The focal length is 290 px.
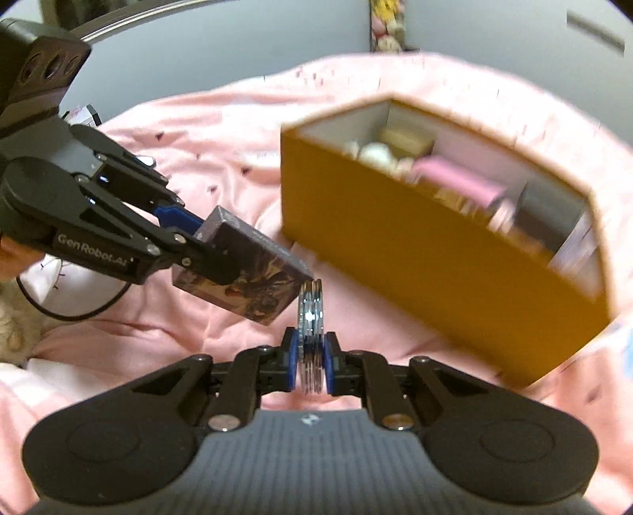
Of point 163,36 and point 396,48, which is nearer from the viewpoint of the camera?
point 163,36

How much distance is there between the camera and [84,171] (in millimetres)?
105

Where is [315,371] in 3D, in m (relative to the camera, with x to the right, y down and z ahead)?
(0.002, 0.047, 0.129)

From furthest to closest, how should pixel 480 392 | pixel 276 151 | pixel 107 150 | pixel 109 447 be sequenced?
1. pixel 276 151
2. pixel 107 150
3. pixel 480 392
4. pixel 109 447

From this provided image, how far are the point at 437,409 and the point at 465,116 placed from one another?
592 millimetres

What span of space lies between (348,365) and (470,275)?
0.128 metres

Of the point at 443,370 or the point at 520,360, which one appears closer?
the point at 443,370

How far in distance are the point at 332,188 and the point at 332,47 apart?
76.48 inches

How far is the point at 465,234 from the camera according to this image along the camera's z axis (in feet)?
0.552

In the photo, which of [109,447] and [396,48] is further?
[396,48]

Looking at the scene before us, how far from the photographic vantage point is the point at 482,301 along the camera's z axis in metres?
0.188

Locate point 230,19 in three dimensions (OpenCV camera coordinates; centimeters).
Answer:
(-40.6, -123.6, 105.9)

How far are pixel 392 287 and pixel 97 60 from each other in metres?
1.414

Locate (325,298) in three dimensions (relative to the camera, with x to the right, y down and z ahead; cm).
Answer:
(1.2, 2.9, 27.1)

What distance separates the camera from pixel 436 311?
0.227 meters

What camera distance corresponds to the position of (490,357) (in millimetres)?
210

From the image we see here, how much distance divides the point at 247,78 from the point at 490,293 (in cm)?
163.7

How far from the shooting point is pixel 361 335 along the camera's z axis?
249mm

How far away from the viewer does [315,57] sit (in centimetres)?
154.5

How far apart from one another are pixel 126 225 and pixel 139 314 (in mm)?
157

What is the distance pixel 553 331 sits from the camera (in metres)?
0.152

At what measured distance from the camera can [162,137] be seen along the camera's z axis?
34.4 cm

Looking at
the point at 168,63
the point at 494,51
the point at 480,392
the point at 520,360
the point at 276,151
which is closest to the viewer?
the point at 480,392
